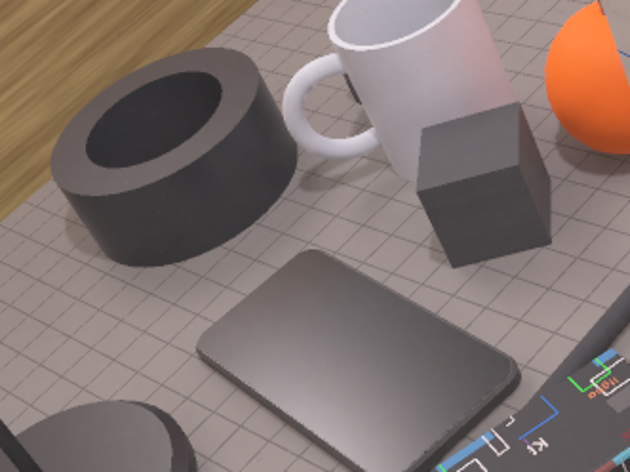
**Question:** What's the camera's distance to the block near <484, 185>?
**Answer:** 63.4 cm.

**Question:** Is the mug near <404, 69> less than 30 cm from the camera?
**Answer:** No.

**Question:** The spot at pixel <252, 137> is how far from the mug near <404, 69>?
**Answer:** 10.0 cm.

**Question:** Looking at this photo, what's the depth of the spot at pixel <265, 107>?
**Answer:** 75.9 cm.

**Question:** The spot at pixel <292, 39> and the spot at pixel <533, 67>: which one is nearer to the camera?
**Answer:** The spot at pixel <533, 67>.

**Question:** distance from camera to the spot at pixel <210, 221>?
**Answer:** 74.6 cm.

